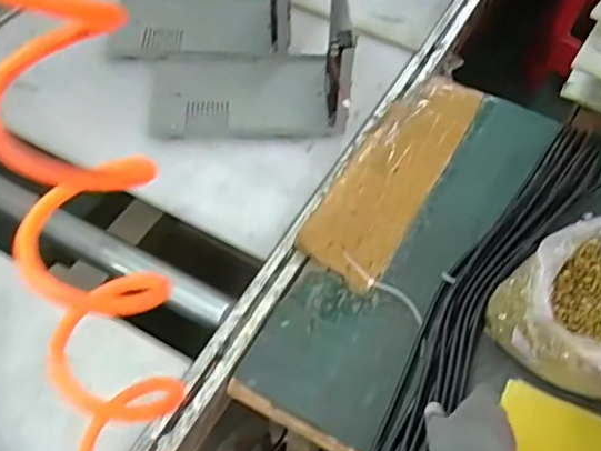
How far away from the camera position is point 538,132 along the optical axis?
92.6 centimetres

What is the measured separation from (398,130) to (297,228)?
0.231 metres

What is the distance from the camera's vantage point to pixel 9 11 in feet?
3.426

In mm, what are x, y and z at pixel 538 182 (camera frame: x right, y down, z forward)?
(338, -61, 874)

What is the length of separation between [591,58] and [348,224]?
466 mm

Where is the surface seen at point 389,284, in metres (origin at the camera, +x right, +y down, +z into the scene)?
(0.113, 0.075, 0.793)

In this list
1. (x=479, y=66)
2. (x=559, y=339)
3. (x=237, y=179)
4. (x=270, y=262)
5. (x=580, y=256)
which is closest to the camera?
(x=559, y=339)

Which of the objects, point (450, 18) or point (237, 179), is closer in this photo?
point (237, 179)

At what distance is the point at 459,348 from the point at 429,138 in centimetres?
33.5

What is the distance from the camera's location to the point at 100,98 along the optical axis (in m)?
0.961

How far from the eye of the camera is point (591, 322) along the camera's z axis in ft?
2.222

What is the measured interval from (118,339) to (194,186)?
9.72 inches

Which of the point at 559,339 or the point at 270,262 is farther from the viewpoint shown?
the point at 270,262

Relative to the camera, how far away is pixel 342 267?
803mm

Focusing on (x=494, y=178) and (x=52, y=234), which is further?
(x=494, y=178)

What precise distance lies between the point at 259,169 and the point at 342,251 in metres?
0.178

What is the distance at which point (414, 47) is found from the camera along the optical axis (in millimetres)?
1027

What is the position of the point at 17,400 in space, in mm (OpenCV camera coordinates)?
(-303, 188, 706)

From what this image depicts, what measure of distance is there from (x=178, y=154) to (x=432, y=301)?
1.329 feet

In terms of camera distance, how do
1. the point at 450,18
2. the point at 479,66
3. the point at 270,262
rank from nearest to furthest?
the point at 270,262 < the point at 450,18 < the point at 479,66

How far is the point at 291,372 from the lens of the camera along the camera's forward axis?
734 mm

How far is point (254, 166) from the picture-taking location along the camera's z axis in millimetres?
898

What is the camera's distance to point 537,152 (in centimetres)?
90.0
